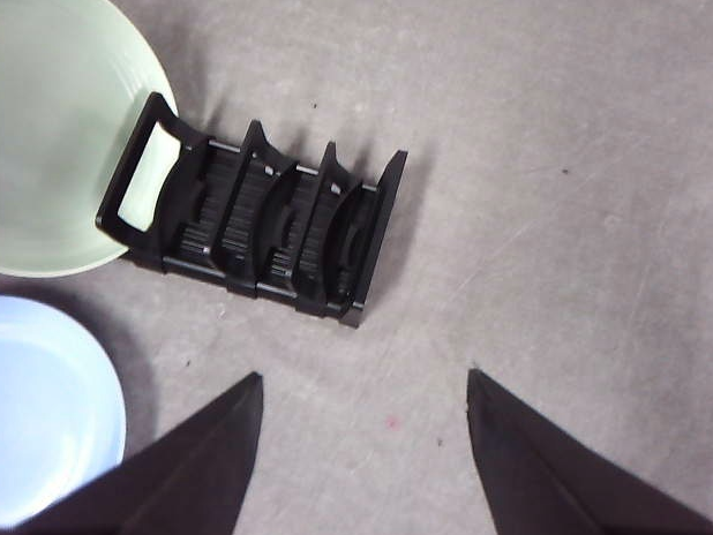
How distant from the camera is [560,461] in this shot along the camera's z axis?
81 mm

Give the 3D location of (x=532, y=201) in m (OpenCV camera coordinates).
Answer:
(0.149, -0.056, 0.438)

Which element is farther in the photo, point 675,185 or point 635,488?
point 675,185

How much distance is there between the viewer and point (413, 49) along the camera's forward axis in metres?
0.473

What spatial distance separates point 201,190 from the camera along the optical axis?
40.8 cm

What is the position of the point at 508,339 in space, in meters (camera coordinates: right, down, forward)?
(0.119, 0.057, 0.407)

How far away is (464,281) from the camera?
418 mm

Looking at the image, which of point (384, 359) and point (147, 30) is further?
point (147, 30)

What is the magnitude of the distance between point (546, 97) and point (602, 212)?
4.58 inches

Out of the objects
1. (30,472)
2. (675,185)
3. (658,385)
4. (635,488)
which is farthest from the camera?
(675,185)

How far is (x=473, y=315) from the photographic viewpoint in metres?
0.411

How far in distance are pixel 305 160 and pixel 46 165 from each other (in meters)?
0.188

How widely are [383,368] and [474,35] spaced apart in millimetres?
316

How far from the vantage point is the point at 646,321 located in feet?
1.363

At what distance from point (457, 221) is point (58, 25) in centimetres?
32.3

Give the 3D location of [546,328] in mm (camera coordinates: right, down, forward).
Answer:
(150, 48, 411)

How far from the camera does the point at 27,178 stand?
35.6 cm

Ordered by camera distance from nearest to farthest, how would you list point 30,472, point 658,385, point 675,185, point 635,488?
1. point 635,488
2. point 30,472
3. point 658,385
4. point 675,185

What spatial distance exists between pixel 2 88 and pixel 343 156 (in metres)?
0.242

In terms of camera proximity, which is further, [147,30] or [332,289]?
[147,30]

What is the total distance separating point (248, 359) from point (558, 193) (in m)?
0.290

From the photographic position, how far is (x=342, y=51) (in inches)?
18.47

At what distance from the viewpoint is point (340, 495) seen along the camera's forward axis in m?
0.373
